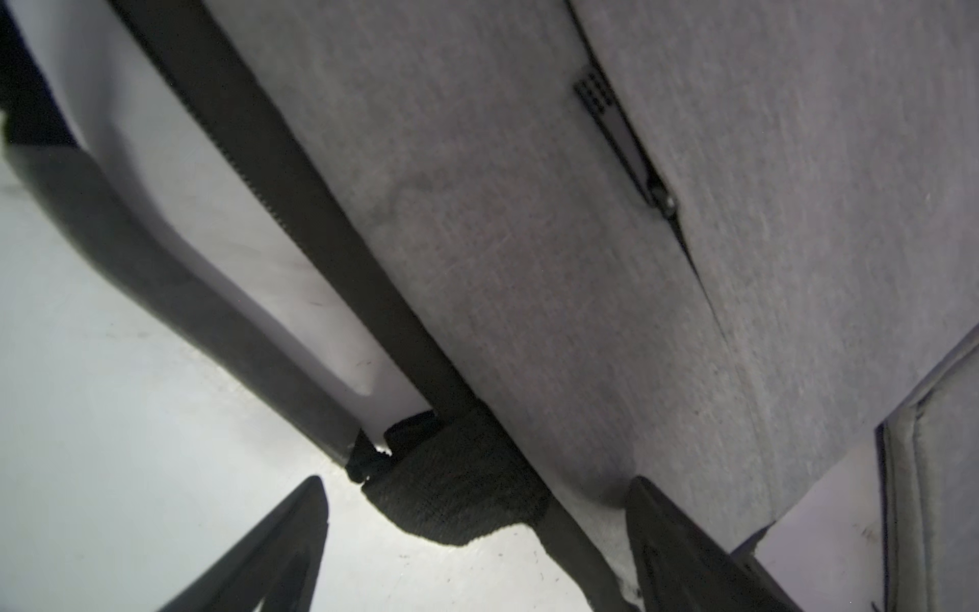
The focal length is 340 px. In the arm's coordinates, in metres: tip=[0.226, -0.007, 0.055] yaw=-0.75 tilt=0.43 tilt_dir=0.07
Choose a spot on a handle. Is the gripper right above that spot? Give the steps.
Handle: at (175, 296)
Going straight down, the gripper lands at: (480, 486)
Error right in the image ≈ -0.082 m
Error up in the image ≈ 0.052 m
Image right, in the arm's axes = (cos(yaw), sin(yaw)) = (cos(-0.75), sin(-0.75)) = (0.732, -0.682)
Image up, in the arm's axes = (-sin(yaw), cos(yaw)) = (0.682, 0.732)
Move = error right · image right + error up · image up = -0.082 · (0.732, -0.682) + 0.052 · (0.682, 0.732) = (-0.025, 0.094) m
Target = tip + move = (0.226, -0.007) + (-0.025, 0.094) = (0.201, 0.087) m
Distance to move = √((-0.025)² + 0.094²) = 0.097 m
Lined up (within 0.02 m)? 0.097 ≥ 0.02, so no
